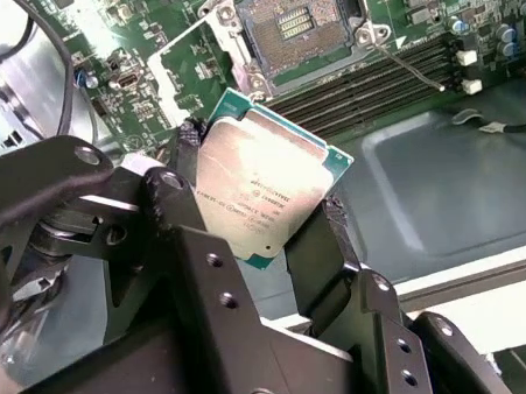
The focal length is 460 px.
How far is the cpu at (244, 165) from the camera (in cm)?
14.8
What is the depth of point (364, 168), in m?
0.298
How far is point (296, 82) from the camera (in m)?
0.301
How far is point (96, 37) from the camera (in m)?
0.289
